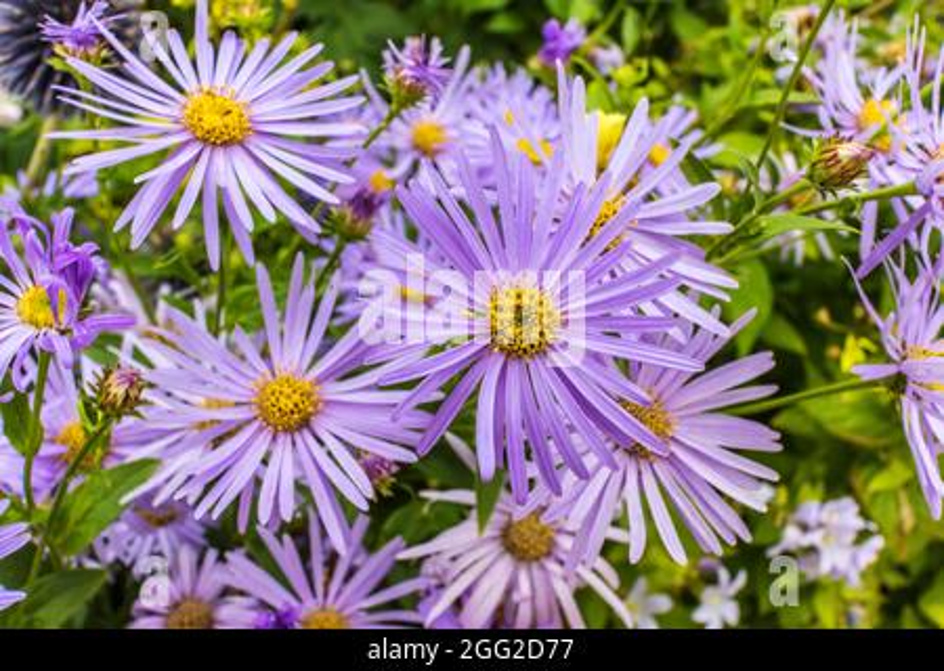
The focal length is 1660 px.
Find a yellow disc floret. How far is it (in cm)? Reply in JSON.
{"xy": [523, 321], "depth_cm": 24.4}
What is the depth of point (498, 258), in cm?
24.7
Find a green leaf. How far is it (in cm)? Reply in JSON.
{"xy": [97, 504], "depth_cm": 28.0}
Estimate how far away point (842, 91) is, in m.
0.299
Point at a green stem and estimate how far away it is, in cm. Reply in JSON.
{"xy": [63, 491], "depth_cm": 26.7}
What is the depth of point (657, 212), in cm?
25.8
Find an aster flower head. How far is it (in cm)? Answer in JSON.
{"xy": [529, 315], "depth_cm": 24.3}
